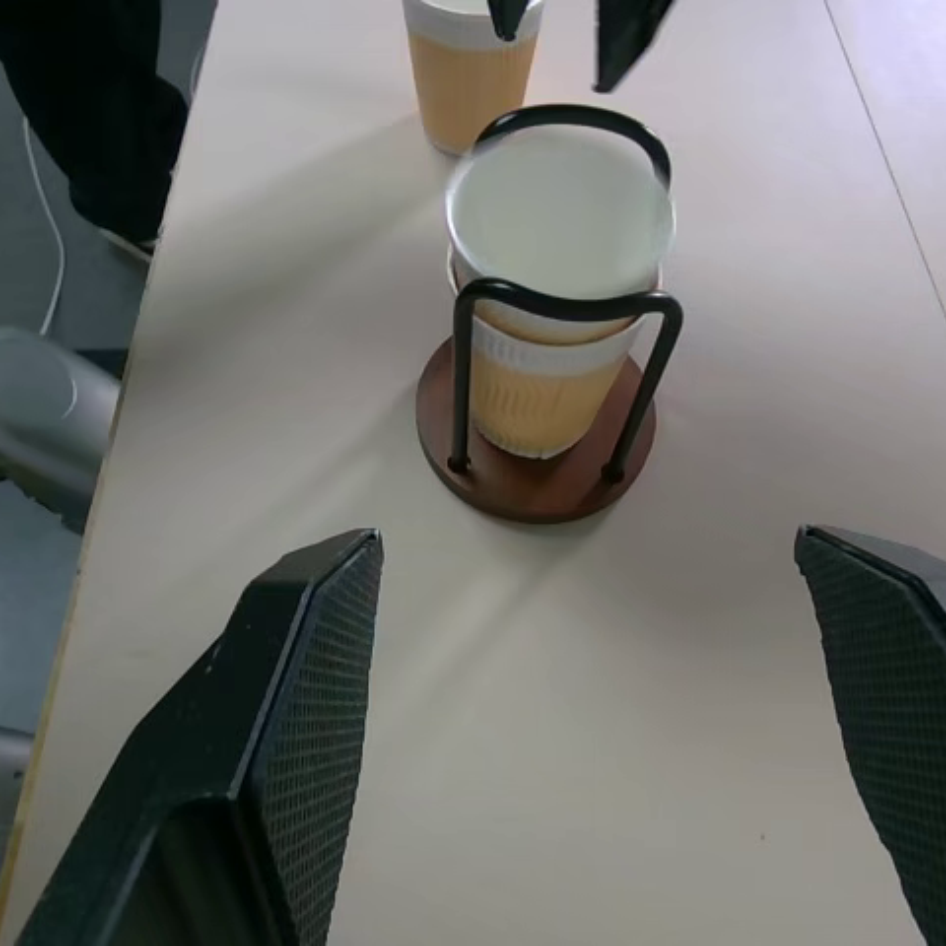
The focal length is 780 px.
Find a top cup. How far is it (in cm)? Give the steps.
Position in the image: (468, 73)
Edges: (414, 76), (527, 76)
Size in the image = 527 − 414 = 113 px
True size ≈ 5.7 cm
Depth = focal length × true size ÷ size in the image = 780 × 5.7 ÷ 113 = 39.3 cm
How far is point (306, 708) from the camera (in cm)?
7.0
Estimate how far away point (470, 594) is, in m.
0.307
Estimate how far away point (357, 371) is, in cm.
35.2
